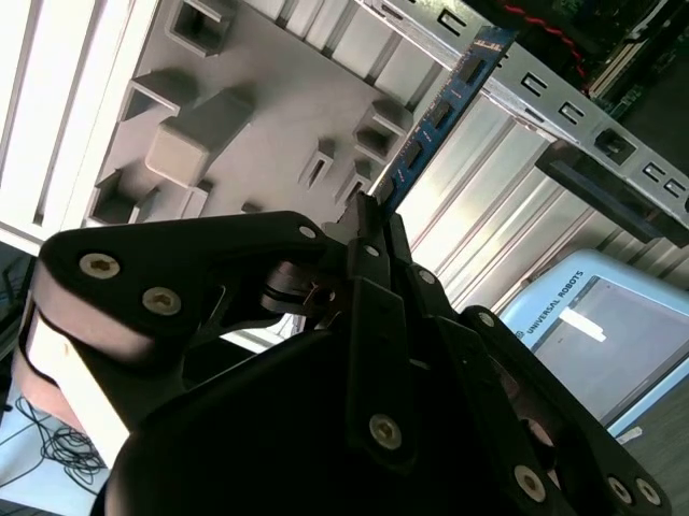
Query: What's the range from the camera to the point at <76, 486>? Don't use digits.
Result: one hundred sixty-nine centimetres
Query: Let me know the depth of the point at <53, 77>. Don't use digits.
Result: thirty-three centimetres
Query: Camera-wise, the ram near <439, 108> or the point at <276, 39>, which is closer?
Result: the ram near <439, 108>
